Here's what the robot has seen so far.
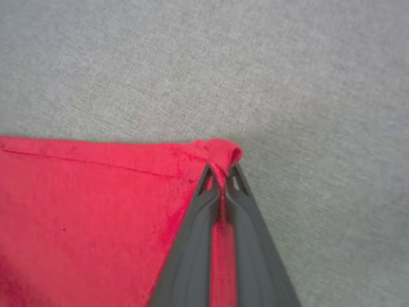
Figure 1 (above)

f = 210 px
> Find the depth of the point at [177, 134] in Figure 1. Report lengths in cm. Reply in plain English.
Roughly 15cm.
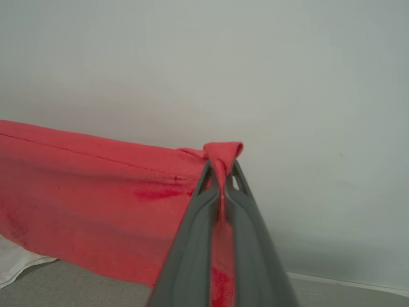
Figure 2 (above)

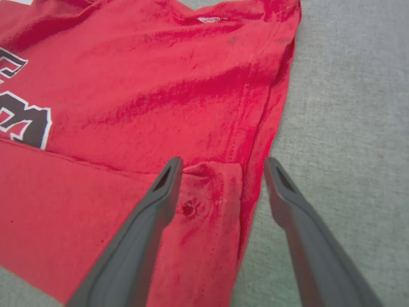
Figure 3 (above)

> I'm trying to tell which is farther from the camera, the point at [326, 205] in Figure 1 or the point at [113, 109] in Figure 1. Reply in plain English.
That would be the point at [113, 109] in Figure 1.
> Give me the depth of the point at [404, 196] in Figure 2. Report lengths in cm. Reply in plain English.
Somewhere near 29cm.
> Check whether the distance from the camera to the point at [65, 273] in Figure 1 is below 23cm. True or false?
True
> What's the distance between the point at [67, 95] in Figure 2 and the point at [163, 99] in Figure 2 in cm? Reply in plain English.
I get 14cm.
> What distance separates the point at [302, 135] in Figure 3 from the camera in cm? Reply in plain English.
Around 13cm.
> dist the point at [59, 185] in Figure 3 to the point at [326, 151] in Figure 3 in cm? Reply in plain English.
About 17cm.
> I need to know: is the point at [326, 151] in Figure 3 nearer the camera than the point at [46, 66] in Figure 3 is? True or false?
True
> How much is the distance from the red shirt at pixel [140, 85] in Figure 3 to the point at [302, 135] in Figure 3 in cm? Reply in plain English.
approx 12cm
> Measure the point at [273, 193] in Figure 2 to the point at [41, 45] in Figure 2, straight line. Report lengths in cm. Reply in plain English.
I get 37cm.
